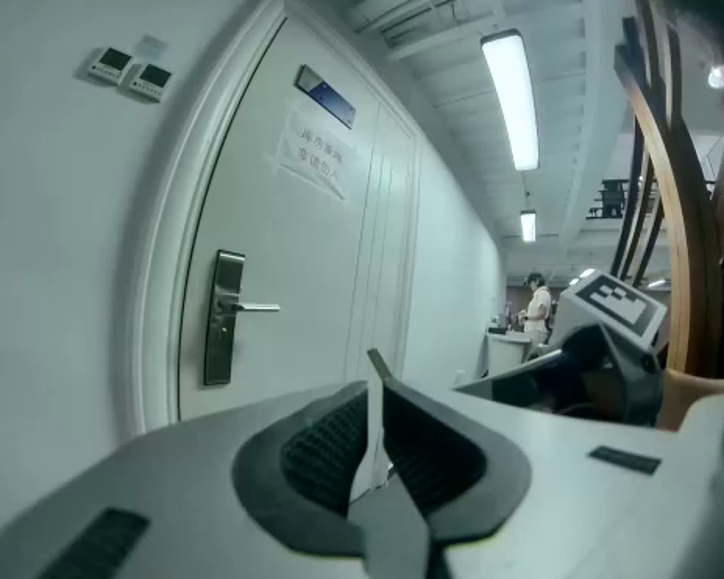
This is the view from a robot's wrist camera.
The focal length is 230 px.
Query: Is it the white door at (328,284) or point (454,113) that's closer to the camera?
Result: white door at (328,284)
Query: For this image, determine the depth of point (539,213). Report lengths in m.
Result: 2.614
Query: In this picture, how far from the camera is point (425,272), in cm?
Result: 136.2
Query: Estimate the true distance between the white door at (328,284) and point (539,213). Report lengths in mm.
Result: 3268
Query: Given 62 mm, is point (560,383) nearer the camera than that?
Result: no
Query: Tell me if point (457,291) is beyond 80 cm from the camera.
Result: yes
